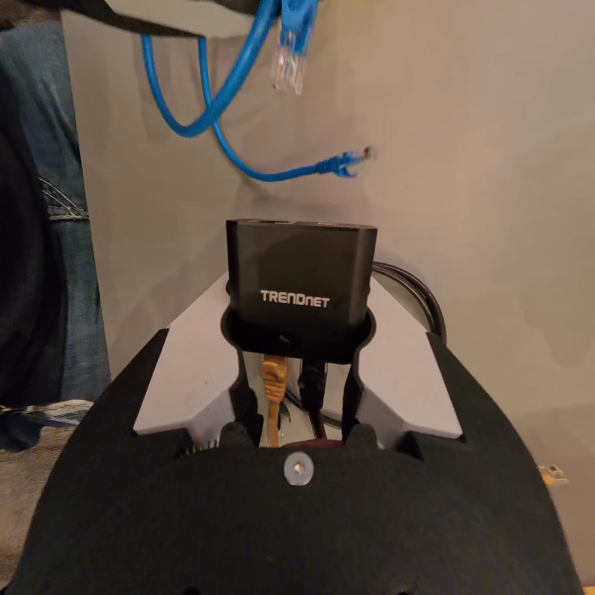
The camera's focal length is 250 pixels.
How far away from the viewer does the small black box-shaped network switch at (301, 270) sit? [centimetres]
It's roughly 8.6 cm from the lens.
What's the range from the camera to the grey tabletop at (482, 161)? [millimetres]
It's 195 mm away.
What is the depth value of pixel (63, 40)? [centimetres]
26.1 cm or so.
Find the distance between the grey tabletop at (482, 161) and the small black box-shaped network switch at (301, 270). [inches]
It comes to 8.1 in.
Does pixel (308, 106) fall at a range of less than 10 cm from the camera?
no
